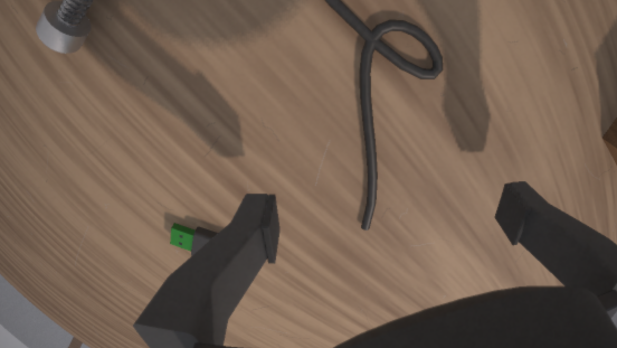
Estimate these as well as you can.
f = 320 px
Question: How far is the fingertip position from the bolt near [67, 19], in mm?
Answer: That's about 144 mm.

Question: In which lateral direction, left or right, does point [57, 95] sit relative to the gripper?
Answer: Left, judging by the image.

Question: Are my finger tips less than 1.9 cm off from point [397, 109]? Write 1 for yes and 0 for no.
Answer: 0

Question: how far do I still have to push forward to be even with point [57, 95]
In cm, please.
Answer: Approx. 2.2 cm.

